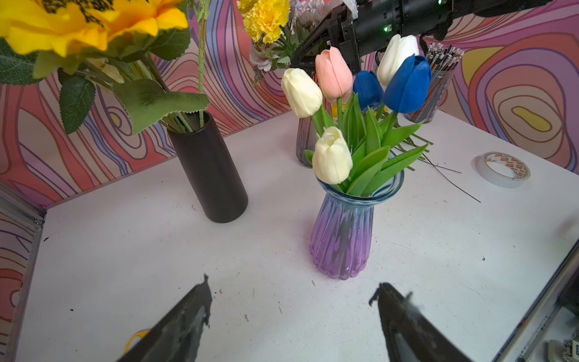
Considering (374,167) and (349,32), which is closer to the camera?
(374,167)

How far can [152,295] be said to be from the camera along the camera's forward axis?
370 mm

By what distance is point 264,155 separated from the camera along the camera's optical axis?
591 millimetres

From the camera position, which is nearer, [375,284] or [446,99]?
[375,284]

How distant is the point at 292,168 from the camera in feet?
1.804

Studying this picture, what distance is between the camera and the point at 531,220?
1.358 feet

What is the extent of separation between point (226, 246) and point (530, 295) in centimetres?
52.5

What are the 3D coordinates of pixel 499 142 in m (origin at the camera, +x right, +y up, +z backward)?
(0.575, 0.099, -0.562)

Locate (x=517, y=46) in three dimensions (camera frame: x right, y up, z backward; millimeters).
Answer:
(580, 322, -519)

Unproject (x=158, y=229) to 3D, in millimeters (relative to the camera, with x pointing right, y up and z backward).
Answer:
(-286, -98, -456)

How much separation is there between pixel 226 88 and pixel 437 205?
0.617 metres

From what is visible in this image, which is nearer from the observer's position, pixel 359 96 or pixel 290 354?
pixel 359 96

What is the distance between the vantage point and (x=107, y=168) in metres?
0.562

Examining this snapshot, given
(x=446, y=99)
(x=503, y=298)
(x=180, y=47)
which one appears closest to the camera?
(x=180, y=47)

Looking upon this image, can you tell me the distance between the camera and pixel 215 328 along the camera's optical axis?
0.333m

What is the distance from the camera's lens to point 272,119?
70.5 centimetres

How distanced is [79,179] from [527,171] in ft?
3.550

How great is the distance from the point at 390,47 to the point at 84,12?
8.80 inches

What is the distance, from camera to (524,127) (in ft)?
1.874

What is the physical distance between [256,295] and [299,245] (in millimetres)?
113

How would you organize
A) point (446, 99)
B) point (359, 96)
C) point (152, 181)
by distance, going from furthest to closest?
point (446, 99)
point (152, 181)
point (359, 96)

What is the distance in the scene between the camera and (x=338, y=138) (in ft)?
0.530

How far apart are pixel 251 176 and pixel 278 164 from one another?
0.079m
